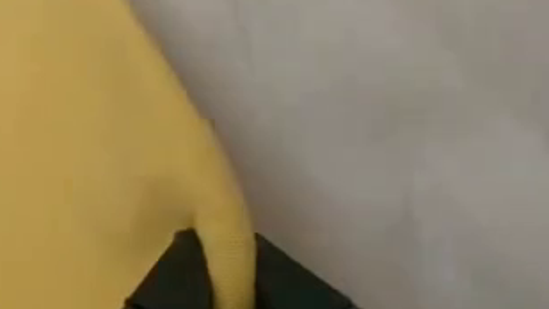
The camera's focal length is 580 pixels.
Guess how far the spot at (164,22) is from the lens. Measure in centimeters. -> 20.4 centimeters
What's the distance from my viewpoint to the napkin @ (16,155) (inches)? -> 7.5 inches
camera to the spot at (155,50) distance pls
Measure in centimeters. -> 18.5 centimeters
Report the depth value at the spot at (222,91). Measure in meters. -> 0.186 meters
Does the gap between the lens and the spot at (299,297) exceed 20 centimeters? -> no
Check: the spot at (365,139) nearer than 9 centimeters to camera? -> no
